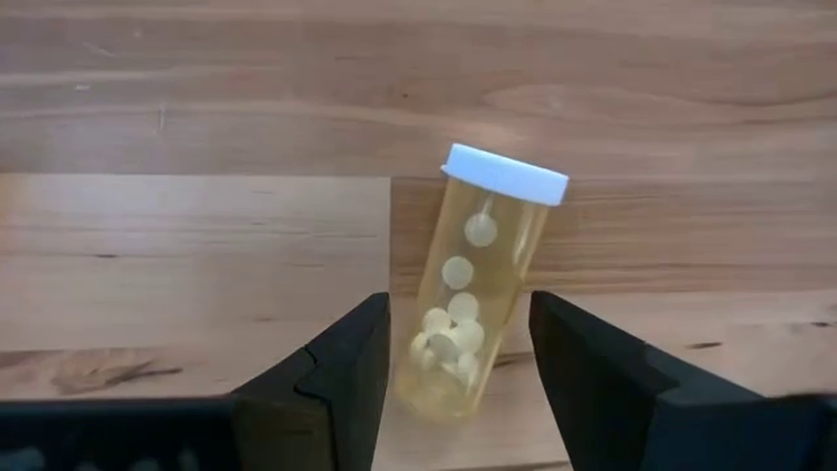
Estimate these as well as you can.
quick one: wrist camera frame, up or down for the fingers to point at the pale yellow bottle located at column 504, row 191
Reply in plain English. Shift up, then it points at the pale yellow bottle.
How far sideways must you move the gripper to be aligned with the pale yellow bottle? Reply in plain English. That's 0.7 cm right.
